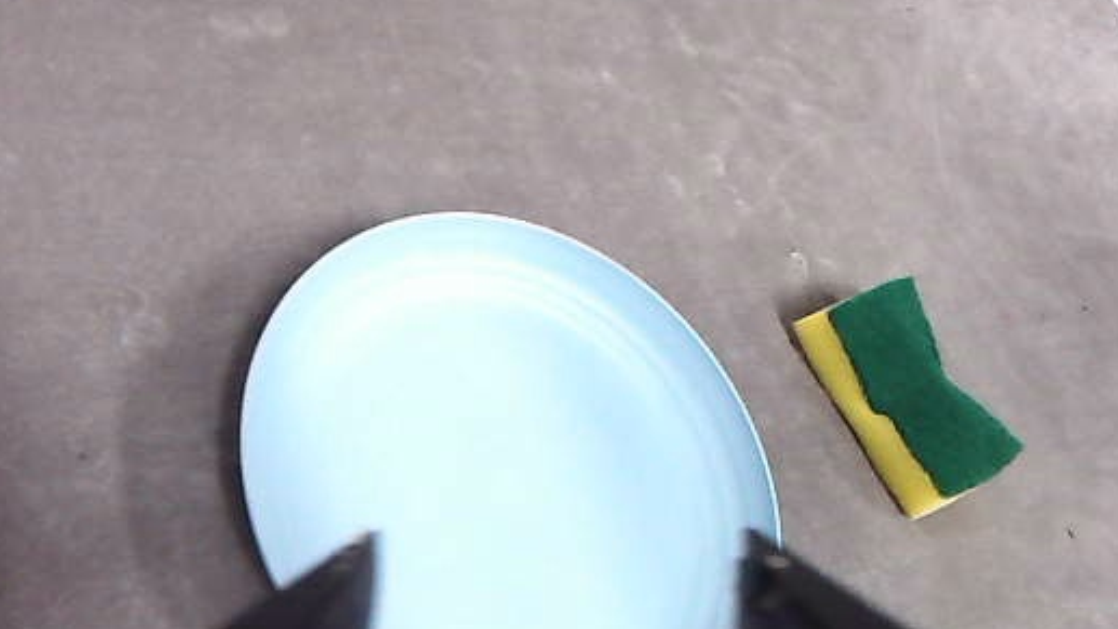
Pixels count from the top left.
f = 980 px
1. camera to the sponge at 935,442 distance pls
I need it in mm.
437
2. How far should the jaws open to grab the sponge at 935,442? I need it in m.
0.047
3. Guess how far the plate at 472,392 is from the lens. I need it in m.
0.354
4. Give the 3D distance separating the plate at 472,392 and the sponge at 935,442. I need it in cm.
21.6
